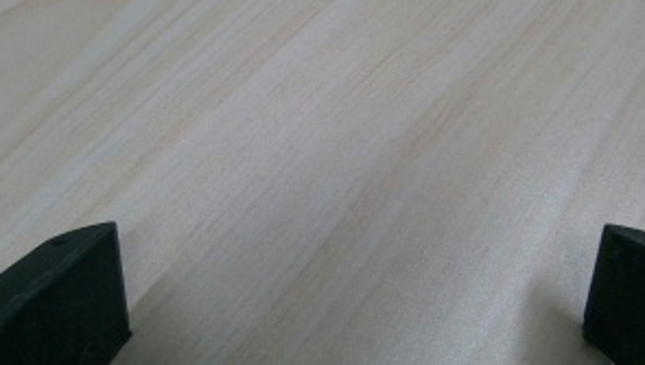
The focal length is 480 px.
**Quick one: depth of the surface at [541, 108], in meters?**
About 0.127 meters from the camera.

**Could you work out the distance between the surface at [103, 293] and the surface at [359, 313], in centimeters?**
Just about 5.0 centimeters.

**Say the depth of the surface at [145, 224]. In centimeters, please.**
It's 10.8 centimeters away.

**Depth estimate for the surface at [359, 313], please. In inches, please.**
The surface at [359, 313] sits about 3.9 inches away.

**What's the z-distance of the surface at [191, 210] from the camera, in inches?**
Roughly 4.3 inches.

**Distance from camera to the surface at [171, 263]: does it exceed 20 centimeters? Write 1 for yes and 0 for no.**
0

